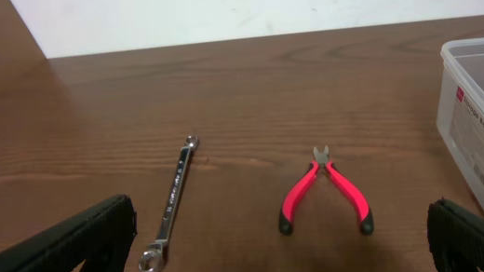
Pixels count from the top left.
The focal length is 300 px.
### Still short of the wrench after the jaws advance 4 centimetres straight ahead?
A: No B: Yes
B

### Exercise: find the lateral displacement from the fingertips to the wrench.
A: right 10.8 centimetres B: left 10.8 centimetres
B

